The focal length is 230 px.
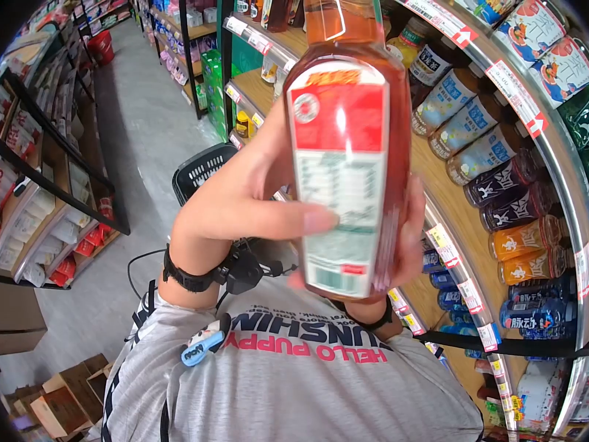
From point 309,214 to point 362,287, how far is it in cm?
5.2

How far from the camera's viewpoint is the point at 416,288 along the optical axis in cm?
63.3

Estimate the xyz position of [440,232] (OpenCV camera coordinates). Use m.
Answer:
(0.274, 0.018, 0.363)

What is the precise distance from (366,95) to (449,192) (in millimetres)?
421

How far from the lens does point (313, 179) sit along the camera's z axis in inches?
3.98

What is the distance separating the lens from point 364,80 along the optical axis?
72 millimetres

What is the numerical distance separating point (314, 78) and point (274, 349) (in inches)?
7.73

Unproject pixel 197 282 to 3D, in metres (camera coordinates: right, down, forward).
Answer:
(-0.097, 0.060, 0.206)

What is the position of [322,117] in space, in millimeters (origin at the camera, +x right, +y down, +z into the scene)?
(11, -43, 86)

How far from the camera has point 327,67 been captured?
0.248 feet

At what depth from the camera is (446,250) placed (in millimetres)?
364

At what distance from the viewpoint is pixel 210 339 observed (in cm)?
14.7

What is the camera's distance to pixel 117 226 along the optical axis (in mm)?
1180

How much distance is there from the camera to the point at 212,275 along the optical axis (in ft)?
0.71

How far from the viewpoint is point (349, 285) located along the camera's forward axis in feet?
0.39

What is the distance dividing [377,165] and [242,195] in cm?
6.7
